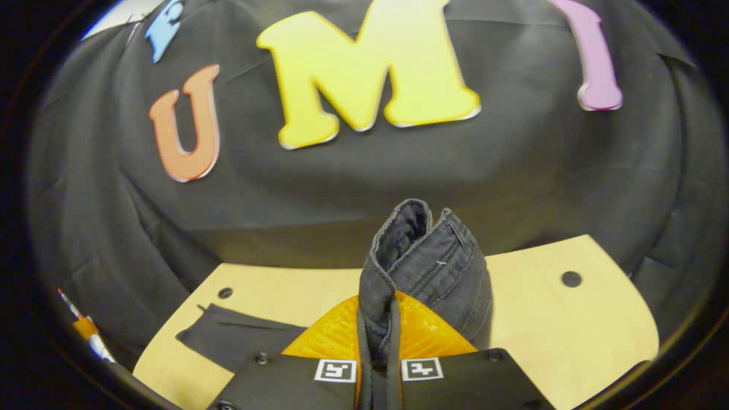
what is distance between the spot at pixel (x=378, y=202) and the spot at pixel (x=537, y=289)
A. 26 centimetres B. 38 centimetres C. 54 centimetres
B.
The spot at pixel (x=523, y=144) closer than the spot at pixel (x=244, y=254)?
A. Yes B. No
A.
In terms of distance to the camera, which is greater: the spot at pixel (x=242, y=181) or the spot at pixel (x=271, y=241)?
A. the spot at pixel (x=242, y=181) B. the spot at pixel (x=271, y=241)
B.
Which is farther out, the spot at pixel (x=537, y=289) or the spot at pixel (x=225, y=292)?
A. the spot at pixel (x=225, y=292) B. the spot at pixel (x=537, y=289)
A.
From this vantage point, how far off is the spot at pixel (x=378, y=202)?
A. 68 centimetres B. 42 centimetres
B.
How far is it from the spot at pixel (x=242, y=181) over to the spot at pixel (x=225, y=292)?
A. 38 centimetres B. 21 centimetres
A.
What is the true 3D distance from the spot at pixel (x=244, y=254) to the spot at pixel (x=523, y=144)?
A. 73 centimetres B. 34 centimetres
A.
